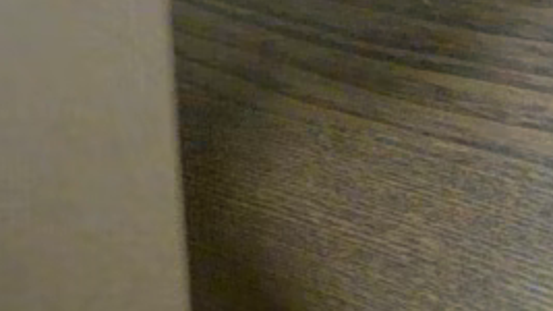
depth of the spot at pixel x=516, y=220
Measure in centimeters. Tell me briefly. That's 14.3 centimeters.
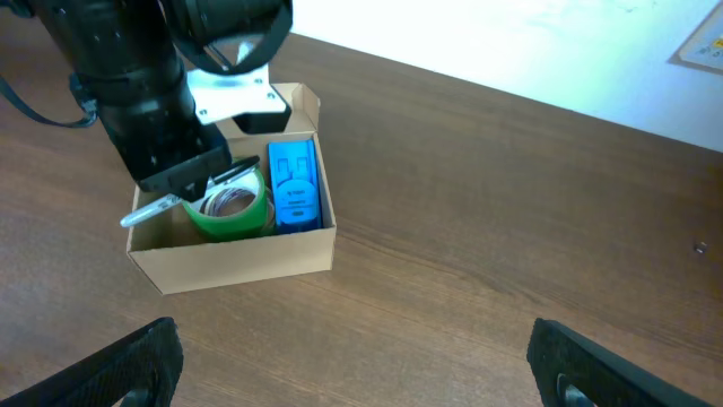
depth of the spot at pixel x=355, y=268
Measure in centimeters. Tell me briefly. That's 45.1 centimeters.
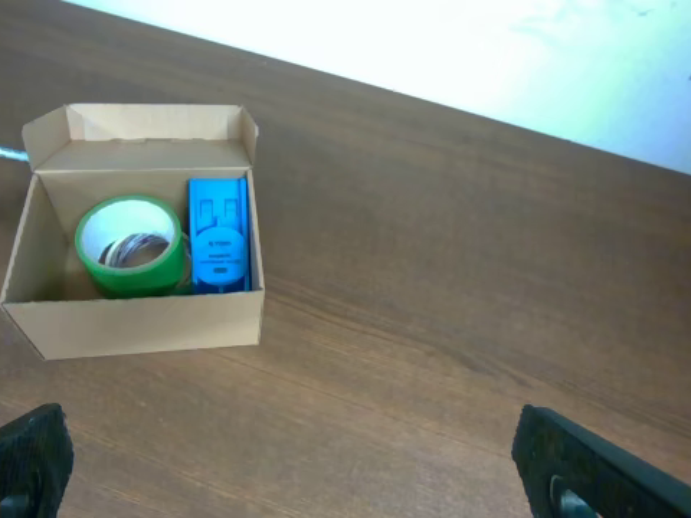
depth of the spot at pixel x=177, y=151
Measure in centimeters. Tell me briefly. That's 44.6 centimeters.
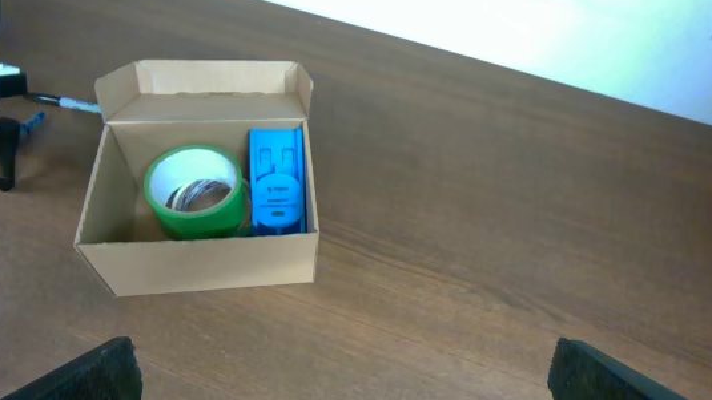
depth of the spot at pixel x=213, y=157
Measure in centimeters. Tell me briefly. That's 42.9 centimeters.
